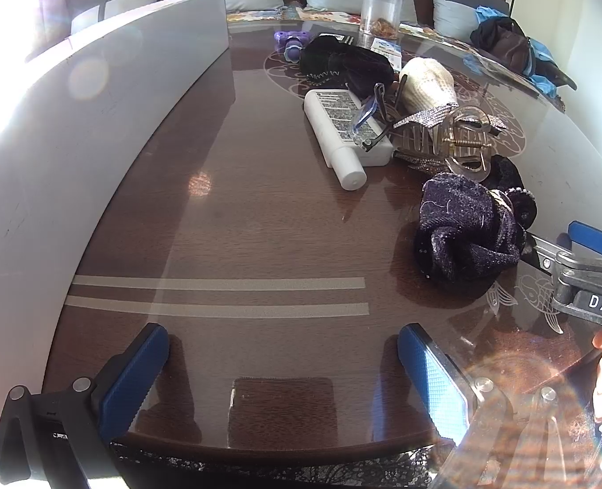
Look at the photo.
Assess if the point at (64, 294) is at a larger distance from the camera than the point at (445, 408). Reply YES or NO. YES
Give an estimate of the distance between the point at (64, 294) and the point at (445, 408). 185mm
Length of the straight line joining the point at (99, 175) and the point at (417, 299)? 197mm
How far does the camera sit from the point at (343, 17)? 820mm
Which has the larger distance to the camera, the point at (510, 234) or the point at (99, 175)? the point at (99, 175)
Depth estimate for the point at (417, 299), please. 126mm
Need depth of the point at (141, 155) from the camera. 176mm
